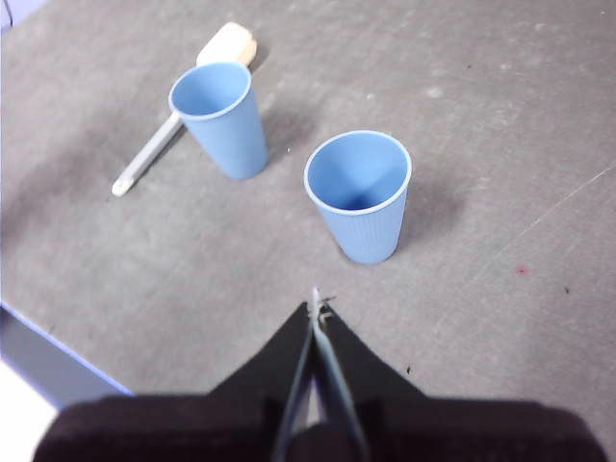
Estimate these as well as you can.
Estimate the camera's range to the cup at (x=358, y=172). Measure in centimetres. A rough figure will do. About 39 centimetres.
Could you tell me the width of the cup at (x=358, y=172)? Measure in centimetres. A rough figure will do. About 8 centimetres.
